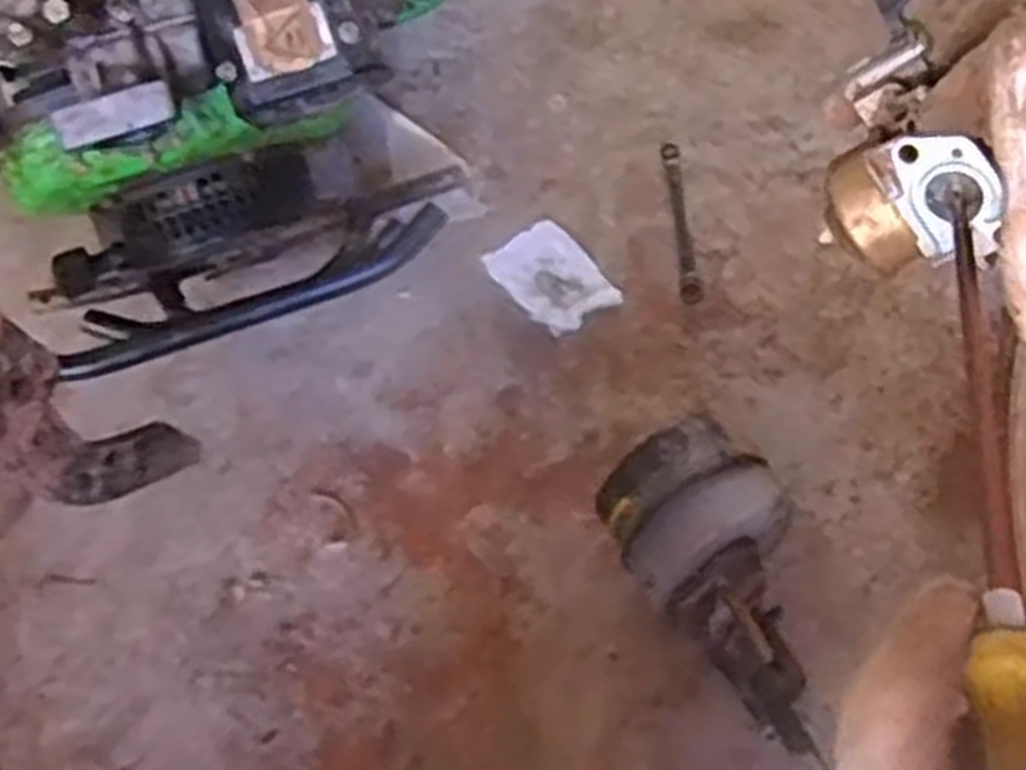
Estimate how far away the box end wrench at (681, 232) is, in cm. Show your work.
Edge pixels: (670, 142), (693, 304)
Actual size across the view ≈ 15.9 cm
Size in pixels = √((693 − 670)² + (304 − 142)²) = 164 px
Focal length ≈ 1200 px
Depth = focal length × actual size ÷ size in pixels = 1200 × 15.9 ÷ 164 = 116.3 cm
